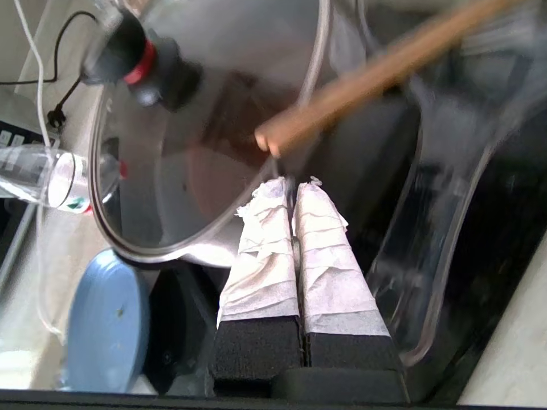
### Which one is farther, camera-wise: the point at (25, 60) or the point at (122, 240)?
The point at (25, 60)

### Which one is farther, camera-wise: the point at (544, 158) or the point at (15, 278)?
The point at (15, 278)

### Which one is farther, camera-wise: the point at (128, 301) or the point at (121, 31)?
The point at (128, 301)

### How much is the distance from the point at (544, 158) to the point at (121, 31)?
26 cm

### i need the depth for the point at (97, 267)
49 cm

